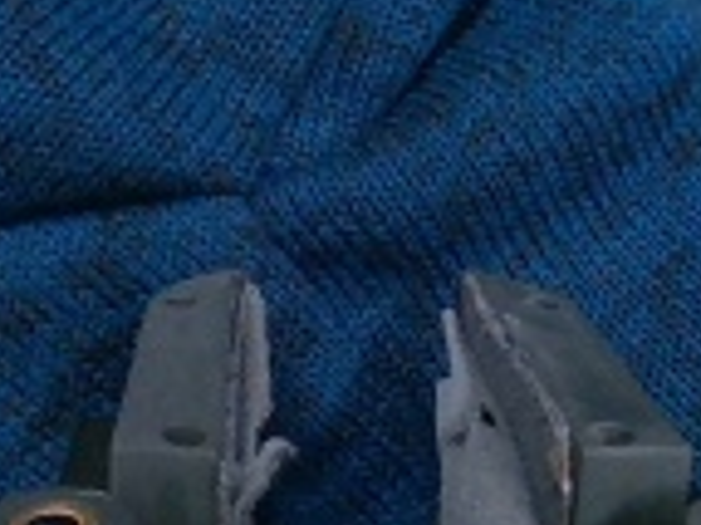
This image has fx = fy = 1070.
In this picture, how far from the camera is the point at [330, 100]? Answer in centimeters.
about 12 centimetres
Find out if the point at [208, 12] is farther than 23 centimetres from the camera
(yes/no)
no
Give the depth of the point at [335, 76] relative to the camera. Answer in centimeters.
about 13 centimetres
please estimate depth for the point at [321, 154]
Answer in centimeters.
about 12 centimetres
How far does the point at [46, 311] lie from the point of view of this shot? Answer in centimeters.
about 11 centimetres
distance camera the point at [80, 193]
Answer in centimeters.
about 12 centimetres
